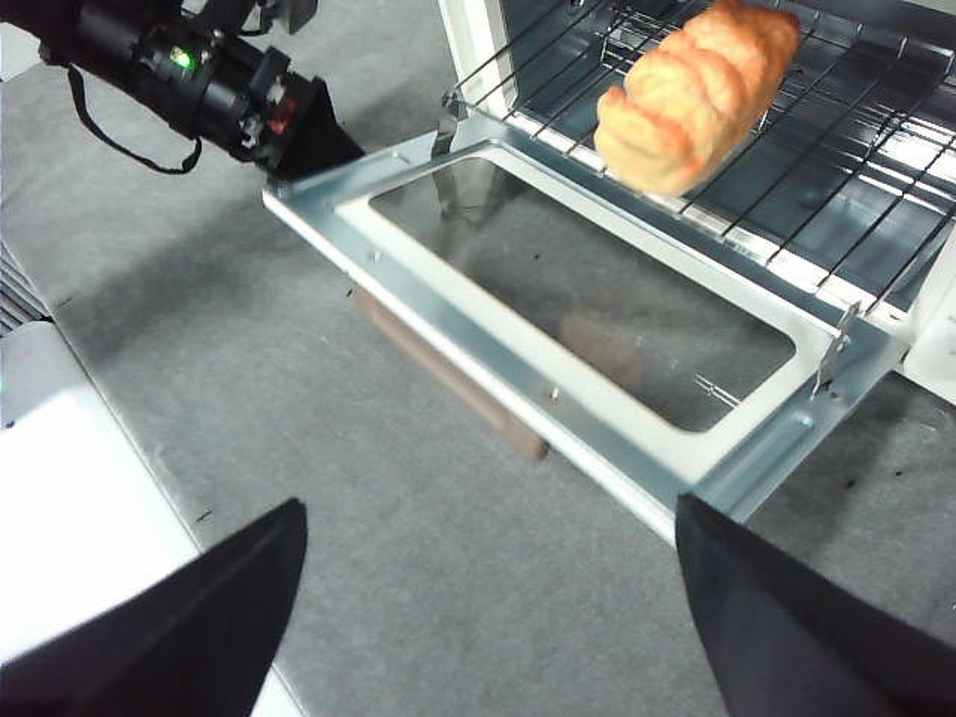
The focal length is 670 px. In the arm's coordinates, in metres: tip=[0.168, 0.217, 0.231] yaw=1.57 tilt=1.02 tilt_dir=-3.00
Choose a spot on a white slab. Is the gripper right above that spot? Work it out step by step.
White slab: at (91, 523)
Where the gripper would land: (599, 714)
Error right in the image ≈ -0.280 m
Error up in the image ≈ 0.102 m
Image right, in the arm's axes = (cos(yaw), sin(yaw)) = (cos(1.57), sin(1.57)) = (0.001, 1.000)
Image up, in the arm's axes = (-sin(yaw), cos(yaw)) = (-1.000, 0.001)
Move = error right × image right + error up × image up = -0.280 × (0.001, 1.000) + 0.102 × (-1.000, 0.001) = (-0.102, -0.280) m
Target = tip + move = (0.168, 0.217) + (-0.102, -0.280) = (0.066, -0.063) m
Length of the move = √((-0.102)² + (-0.280)²) = 0.298 m
Lined up (within 0.02 m)? 0.298 ≥ 0.02, so no
